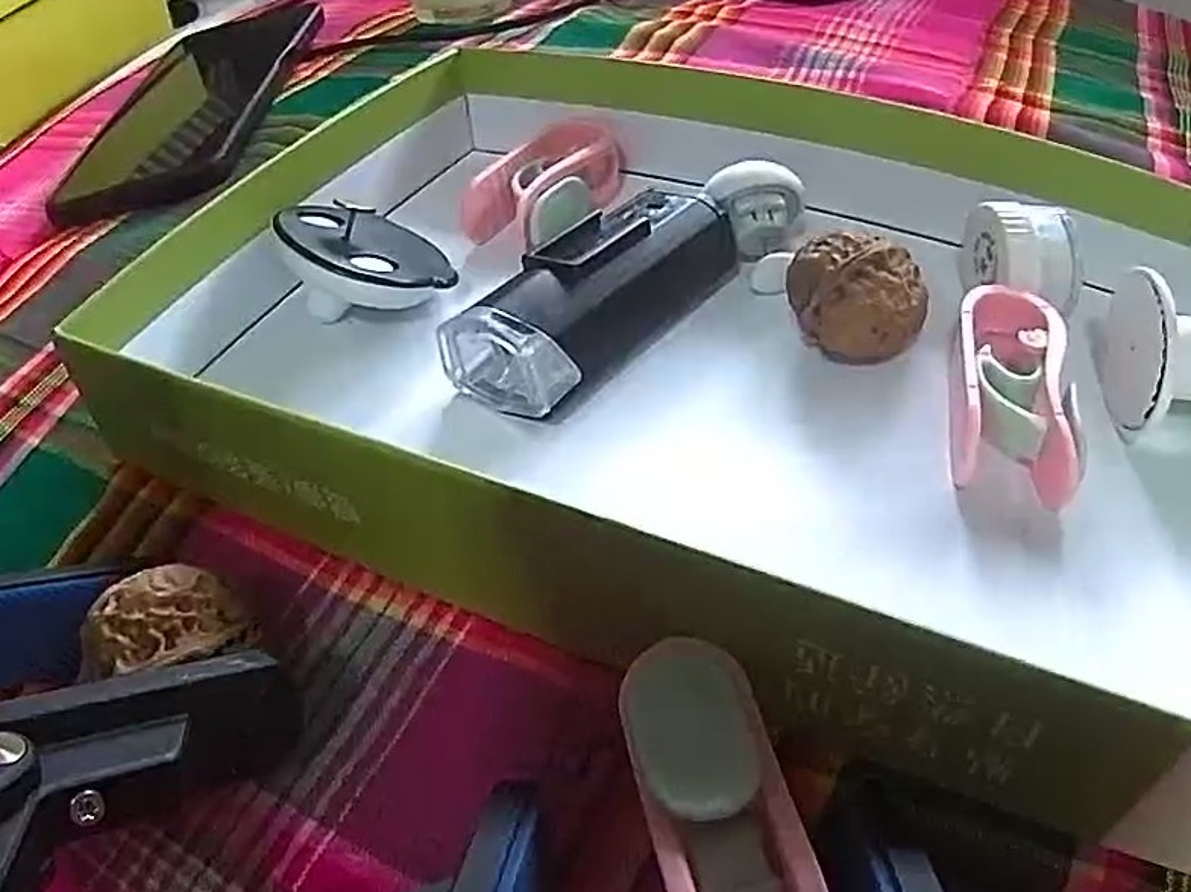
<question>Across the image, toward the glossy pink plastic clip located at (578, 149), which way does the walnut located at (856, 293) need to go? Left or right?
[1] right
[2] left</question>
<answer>2</answer>
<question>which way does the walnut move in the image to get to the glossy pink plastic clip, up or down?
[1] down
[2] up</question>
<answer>2</answer>
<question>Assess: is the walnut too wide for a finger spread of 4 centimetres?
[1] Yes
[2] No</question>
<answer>2</answer>
